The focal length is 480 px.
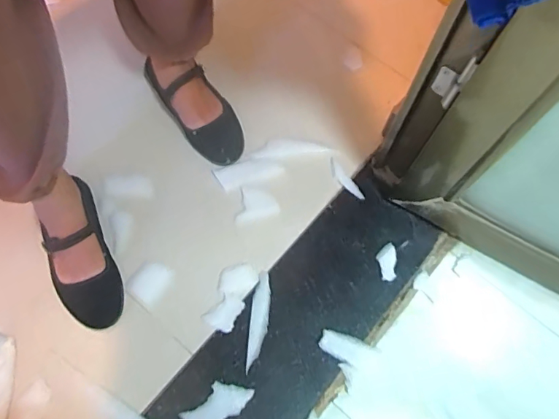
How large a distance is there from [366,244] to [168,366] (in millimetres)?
351

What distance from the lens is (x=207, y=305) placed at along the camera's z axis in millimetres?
725

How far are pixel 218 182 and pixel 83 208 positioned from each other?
8.24 inches

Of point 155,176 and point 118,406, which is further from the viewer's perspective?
point 155,176

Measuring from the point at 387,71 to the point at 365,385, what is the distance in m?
0.542

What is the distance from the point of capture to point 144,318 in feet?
2.353

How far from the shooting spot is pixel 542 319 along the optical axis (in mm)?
736

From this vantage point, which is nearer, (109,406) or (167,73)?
(109,406)

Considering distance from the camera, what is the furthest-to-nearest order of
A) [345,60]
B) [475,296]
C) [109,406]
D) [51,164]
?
[345,60] > [475,296] > [109,406] > [51,164]

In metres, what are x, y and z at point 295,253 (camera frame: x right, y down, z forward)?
(0.026, 0.070, 0.759)

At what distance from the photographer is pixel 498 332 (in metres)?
0.732

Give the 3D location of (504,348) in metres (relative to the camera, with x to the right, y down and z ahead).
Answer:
(0.339, 0.209, 0.725)

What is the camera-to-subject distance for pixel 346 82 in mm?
878

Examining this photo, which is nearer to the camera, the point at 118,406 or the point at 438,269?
the point at 118,406

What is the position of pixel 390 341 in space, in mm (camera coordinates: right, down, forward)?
(166, 199, 722)

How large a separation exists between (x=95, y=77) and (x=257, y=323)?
50.1cm

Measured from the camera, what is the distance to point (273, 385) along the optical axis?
686mm

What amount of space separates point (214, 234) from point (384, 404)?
35.7cm

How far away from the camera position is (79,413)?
66.4 centimetres

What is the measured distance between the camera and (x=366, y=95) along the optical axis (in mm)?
876

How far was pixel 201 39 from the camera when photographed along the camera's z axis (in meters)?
0.718

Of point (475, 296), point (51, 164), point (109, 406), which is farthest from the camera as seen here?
point (475, 296)

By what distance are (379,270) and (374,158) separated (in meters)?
0.190
